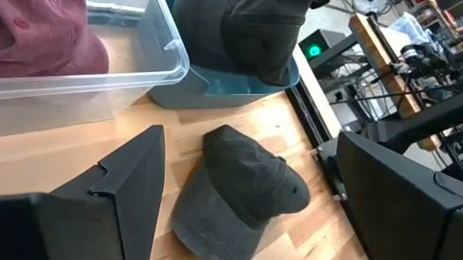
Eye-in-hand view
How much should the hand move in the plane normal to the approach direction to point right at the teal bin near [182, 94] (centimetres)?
left by 9.6 centimetres and down by 10.0 centimetres
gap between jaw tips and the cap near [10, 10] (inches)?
7.4 inches
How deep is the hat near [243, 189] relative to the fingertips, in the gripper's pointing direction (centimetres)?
27.1 centimetres
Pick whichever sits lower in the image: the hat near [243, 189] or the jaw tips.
the hat near [243, 189]
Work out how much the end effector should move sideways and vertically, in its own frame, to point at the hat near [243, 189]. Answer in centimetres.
left by 0.7 centimetres and down by 22.4 centimetres
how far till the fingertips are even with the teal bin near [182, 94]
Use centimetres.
32.3 centimetres
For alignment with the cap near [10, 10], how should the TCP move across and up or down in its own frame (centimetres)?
left by 15.4 centimetres and up by 3.8 centimetres
